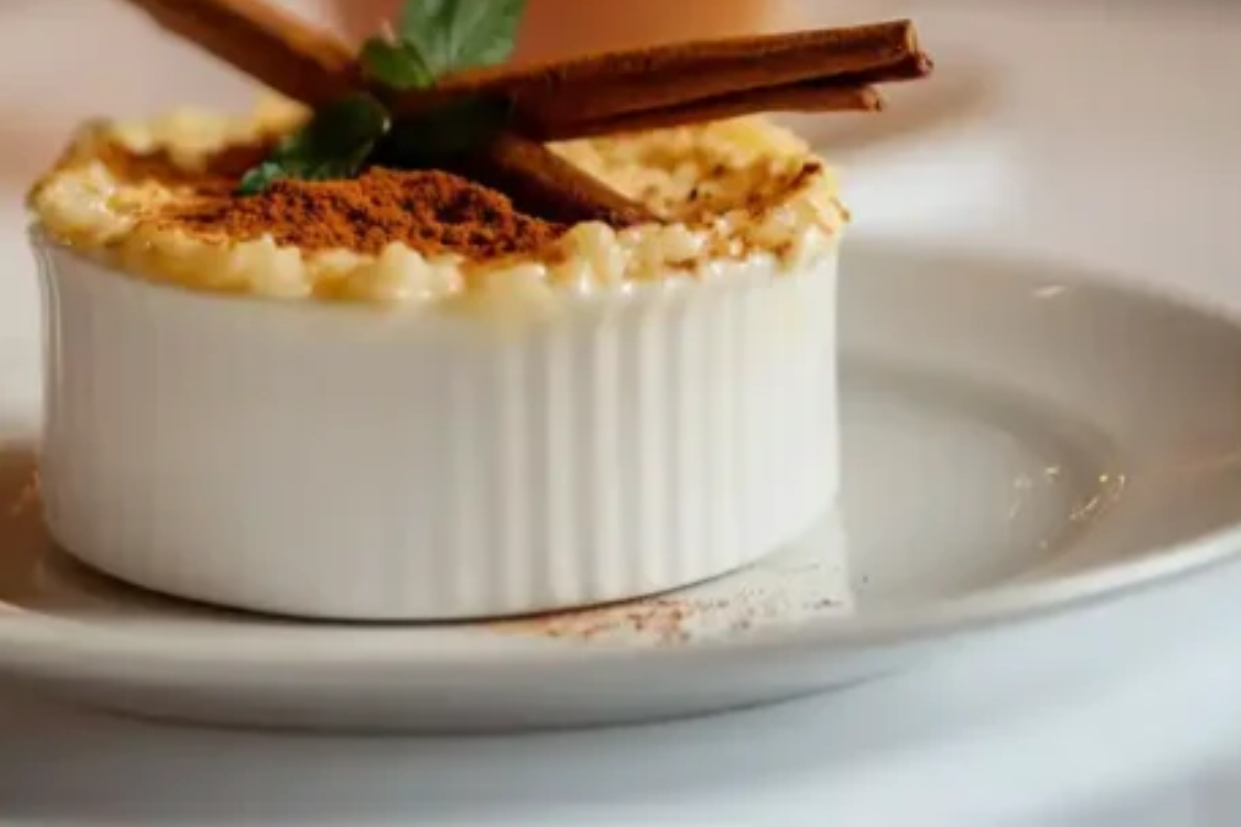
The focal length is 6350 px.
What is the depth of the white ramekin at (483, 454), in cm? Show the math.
Endpoints: (41, 424), (839, 439)
Actual span: about 9.3 cm
Span in the image = sqrt((839 - 41)^2 + (439 - 424)^2) = 798 px
Depth = focal length * actual span / span in the image = 6350 * 9.3 / 798 = 74.0 cm
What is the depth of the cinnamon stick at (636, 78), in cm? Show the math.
Endpoints: (407, 114), (927, 58)
Actual span: about 6.4 cm
Span in the image = sqrt((927 - 407)^2 + (114 - 58)^2) = 523 px
Depth = focal length * actual span / span in the image = 6350 * 6.4 / 523 = 77.7 cm
